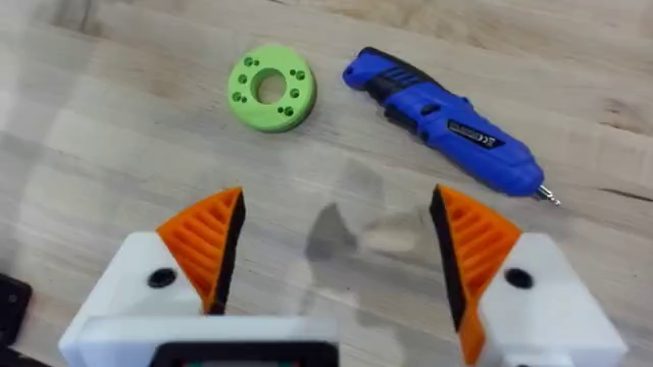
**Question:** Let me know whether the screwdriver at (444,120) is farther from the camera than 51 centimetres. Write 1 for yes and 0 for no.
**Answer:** 0

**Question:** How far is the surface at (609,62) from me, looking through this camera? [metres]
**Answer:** About 0.355 metres.

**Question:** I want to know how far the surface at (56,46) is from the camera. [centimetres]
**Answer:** About 44.1 centimetres.

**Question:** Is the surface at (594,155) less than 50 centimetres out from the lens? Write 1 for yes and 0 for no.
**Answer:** 1

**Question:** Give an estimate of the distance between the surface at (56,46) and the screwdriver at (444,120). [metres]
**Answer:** About 0.452 metres.

